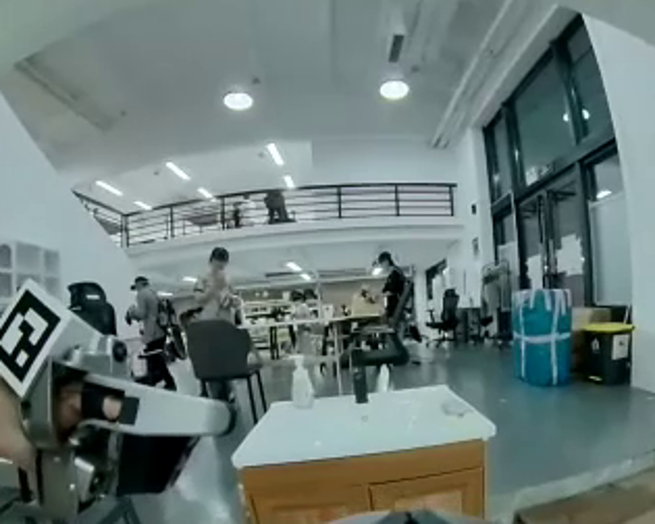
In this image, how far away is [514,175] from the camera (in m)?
5.038

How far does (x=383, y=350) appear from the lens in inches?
89.81

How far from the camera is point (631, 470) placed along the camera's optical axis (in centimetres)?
79.7

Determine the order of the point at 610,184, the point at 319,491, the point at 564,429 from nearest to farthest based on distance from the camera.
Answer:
1. the point at 319,491
2. the point at 564,429
3. the point at 610,184

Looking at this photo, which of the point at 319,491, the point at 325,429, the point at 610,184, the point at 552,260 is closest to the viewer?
the point at 319,491

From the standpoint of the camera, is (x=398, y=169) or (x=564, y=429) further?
(x=398, y=169)

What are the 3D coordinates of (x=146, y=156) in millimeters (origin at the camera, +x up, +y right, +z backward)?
(2810, -4608, -8076)

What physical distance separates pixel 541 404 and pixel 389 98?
6.819 metres

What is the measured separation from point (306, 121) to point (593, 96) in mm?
5763

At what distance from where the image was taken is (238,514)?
1085 millimetres

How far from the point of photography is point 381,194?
733.1 centimetres

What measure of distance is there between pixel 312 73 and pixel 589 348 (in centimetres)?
680.8

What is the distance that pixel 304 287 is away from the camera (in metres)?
7.353

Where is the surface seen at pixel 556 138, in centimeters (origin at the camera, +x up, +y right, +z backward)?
(204.2, 315.2, -390.5)

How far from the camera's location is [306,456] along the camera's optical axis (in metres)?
0.599

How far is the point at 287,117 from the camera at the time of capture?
7400mm

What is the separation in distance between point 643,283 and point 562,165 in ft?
7.325

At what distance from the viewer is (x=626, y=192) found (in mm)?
2212

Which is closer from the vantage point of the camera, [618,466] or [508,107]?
[618,466]

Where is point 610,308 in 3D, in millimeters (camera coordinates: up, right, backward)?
(-318, 3045, -2548)

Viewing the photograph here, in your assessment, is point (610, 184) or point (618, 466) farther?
point (610, 184)

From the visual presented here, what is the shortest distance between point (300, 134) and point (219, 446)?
7.137 metres

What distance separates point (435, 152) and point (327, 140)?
100.99 inches
